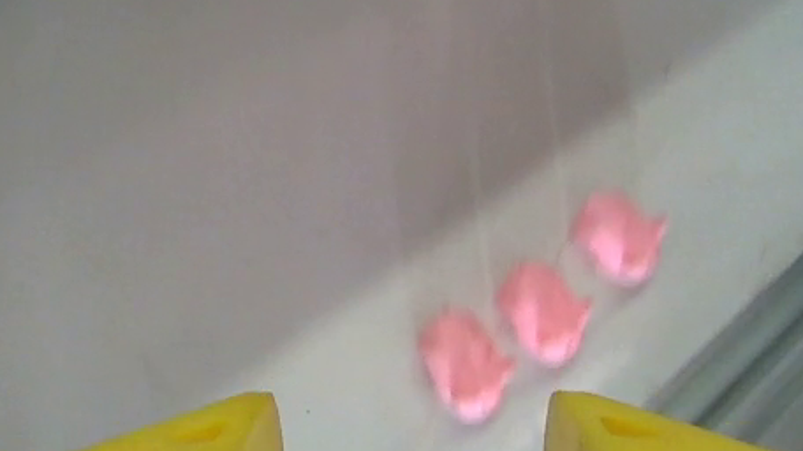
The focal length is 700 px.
Q1. I'm aiming for the pink pig at pixel column 615, row 233: left or right from here?
A1. Right.

Q2. Robot, how far forward along the gripper's axis is the pink pig at pixel column 615, row 233 from your fingertips? Roughly is fine.
A2. 211 mm.

